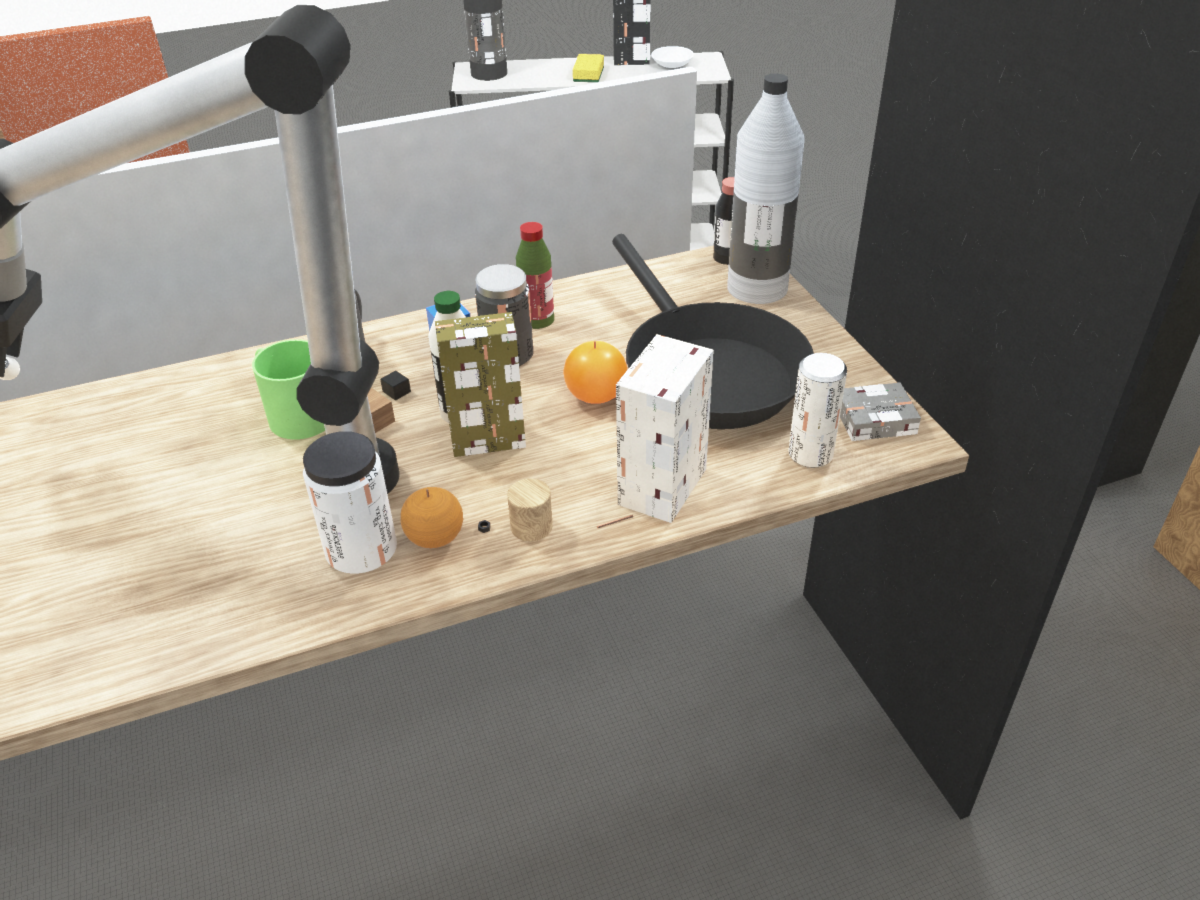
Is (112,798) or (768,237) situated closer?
(768,237)

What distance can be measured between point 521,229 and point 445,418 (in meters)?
0.277

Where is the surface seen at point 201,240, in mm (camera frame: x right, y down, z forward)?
(-602, -317, 1616)

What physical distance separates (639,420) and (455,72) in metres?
1.741

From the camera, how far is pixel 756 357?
142.5 cm

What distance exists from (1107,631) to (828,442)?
4.452ft

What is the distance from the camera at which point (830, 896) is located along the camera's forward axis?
1835 mm

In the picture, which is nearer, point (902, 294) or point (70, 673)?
point (70, 673)

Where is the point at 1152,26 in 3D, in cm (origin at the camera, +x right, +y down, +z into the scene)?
(58.1, -44.5, 112.4)

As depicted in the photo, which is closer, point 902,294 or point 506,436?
point 506,436

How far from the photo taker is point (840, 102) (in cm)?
431.3

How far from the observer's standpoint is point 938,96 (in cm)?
148.3

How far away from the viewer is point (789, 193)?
1.424m

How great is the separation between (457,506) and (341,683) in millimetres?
1179

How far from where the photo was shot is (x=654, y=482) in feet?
3.839

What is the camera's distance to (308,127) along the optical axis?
0.945 m

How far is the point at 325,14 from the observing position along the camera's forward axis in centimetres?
93.2

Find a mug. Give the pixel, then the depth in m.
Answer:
(284, 391), 1.273 m
